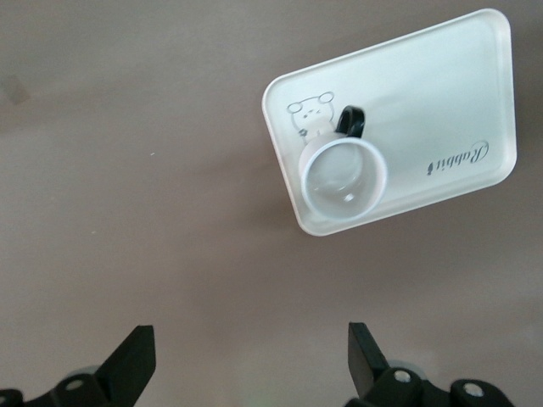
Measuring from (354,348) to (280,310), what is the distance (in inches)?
15.44

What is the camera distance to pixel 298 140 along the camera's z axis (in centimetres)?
42.7

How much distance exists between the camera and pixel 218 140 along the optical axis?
0.424 meters

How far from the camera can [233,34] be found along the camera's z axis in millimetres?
384

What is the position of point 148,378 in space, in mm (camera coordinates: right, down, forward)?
(-54, 74, 140)

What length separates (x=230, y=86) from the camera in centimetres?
40.3

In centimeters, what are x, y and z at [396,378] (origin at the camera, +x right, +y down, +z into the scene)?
(3.9, 5.4, 10.3)

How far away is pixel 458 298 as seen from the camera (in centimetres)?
52.0

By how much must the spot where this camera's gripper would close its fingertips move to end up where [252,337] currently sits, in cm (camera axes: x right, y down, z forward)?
(-2.5, 14.8, 36.6)

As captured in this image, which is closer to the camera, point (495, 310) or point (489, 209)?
point (489, 209)

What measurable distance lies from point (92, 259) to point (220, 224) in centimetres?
19.5

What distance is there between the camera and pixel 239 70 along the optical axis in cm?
39.8

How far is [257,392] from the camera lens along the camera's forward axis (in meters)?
0.571

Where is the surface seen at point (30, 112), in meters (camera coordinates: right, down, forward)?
(-0.303, -0.118, 0.404)

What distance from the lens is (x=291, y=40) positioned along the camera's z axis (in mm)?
388

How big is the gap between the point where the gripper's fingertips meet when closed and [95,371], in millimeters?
73

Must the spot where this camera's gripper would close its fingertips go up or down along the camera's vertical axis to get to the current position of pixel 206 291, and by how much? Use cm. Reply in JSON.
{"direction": "down", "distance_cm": 6.6}

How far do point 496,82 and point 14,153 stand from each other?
62.2 centimetres

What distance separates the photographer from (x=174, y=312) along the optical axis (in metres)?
0.510

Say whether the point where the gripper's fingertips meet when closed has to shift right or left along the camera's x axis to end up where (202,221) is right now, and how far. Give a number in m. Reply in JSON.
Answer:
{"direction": "left", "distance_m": 0.090}

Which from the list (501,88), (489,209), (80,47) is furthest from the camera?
(489,209)

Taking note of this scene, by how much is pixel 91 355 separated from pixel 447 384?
61.4cm

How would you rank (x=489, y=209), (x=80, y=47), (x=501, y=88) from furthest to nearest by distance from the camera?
1. (x=489, y=209)
2. (x=501, y=88)
3. (x=80, y=47)

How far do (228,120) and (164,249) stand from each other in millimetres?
206

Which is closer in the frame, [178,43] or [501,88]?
[178,43]

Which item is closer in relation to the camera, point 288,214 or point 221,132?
point 221,132

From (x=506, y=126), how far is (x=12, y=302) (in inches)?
29.50
